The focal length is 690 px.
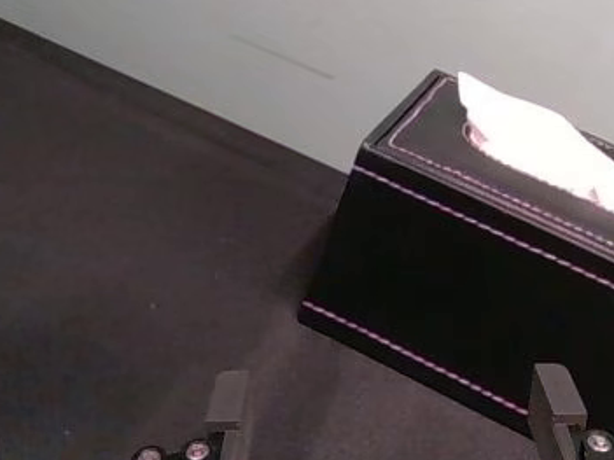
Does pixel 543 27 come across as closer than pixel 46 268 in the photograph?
No

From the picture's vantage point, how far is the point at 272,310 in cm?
32.1

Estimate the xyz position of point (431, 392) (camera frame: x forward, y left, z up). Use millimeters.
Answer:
(305, -55, -71)

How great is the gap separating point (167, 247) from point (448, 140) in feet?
0.47

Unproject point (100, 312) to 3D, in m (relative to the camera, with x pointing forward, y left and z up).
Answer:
(0.292, 0.085, -0.033)

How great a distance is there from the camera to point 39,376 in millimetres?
258

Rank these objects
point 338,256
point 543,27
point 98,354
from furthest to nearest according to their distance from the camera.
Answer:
point 543,27, point 338,256, point 98,354

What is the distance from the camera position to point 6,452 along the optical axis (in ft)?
0.76

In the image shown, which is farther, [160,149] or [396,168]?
[160,149]

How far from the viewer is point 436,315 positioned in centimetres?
28.8

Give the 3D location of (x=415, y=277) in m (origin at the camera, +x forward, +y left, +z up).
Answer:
(0.284, -0.045, -0.019)

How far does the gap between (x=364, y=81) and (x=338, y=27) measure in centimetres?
5.9

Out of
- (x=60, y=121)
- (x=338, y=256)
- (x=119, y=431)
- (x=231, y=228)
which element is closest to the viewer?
(x=119, y=431)

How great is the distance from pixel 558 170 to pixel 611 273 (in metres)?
0.06

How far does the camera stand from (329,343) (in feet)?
1.03

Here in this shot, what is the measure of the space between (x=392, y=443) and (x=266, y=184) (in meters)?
0.18

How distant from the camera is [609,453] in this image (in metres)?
0.15

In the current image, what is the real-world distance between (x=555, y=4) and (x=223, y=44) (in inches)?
13.39

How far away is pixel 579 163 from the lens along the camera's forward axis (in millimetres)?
289

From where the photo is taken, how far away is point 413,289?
287mm

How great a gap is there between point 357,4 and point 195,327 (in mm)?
446

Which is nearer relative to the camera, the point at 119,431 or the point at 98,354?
the point at 119,431

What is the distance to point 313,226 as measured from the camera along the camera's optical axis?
38.5 centimetres
